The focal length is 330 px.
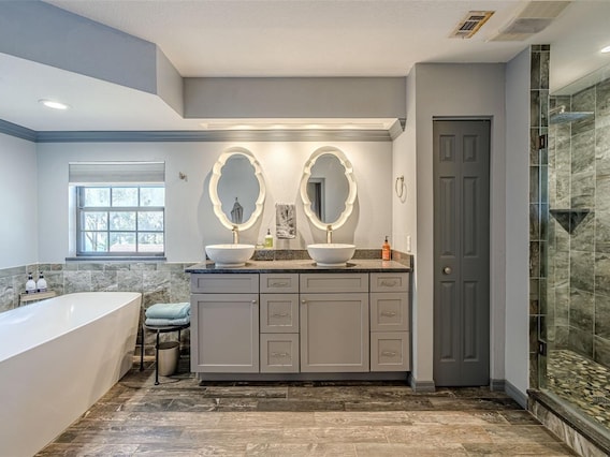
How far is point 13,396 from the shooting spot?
1840 mm

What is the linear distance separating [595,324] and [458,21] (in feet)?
9.39

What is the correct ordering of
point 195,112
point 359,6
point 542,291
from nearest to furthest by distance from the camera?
1. point 359,6
2. point 542,291
3. point 195,112

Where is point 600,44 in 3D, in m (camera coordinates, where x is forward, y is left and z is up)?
(2.38, -2.08, 1.30)

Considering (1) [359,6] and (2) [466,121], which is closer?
(1) [359,6]

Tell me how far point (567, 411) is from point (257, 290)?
7.51 feet

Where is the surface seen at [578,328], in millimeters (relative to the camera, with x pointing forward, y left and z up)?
(3191, -2589, -952)

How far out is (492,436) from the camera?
2.19m

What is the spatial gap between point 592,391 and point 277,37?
3.44 metres

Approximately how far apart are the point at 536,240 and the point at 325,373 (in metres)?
1.96

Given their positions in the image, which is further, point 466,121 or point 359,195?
point 359,195

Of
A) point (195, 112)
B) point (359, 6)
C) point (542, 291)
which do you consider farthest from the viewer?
point (195, 112)

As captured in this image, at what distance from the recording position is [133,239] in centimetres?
359

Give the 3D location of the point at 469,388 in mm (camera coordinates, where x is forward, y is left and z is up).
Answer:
(2768, -1360, -1326)

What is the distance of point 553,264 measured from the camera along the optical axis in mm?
3198

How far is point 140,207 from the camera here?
3564 millimetres

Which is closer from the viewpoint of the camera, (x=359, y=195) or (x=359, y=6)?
(x=359, y=6)

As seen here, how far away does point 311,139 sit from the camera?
3433mm

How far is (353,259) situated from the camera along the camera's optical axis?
11.3 ft

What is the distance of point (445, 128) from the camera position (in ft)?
9.09

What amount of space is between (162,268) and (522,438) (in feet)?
10.8

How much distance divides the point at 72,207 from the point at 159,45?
213 cm

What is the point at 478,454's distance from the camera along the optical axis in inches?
79.5
